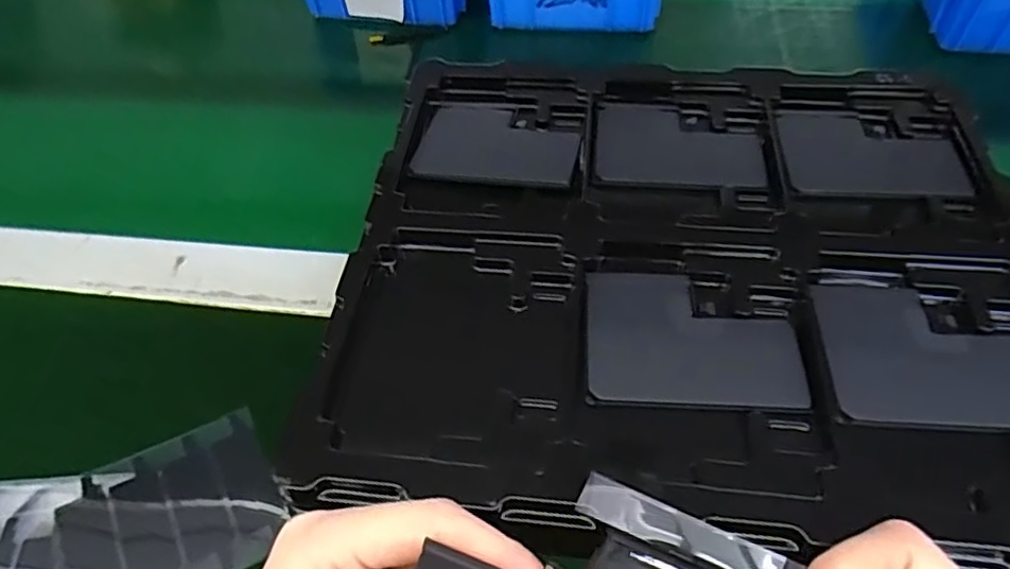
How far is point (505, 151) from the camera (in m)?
0.376
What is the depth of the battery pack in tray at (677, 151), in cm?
37.2
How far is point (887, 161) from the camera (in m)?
0.352
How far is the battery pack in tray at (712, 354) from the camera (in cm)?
28.9
